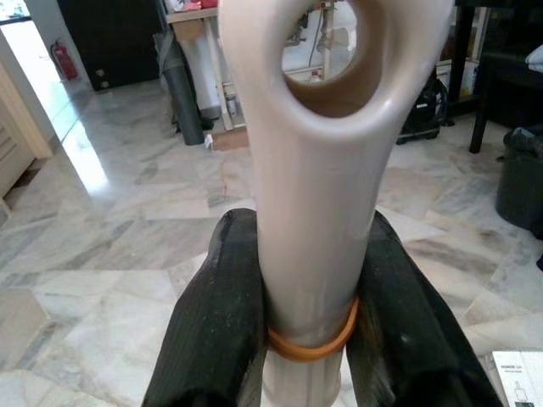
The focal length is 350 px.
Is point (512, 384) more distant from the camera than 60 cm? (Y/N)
Y
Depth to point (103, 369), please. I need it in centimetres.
92.4 cm
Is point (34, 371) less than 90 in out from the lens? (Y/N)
Y
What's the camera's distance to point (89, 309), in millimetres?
1107 mm
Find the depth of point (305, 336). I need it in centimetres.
6.8 cm
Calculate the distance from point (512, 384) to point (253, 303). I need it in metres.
0.938 m
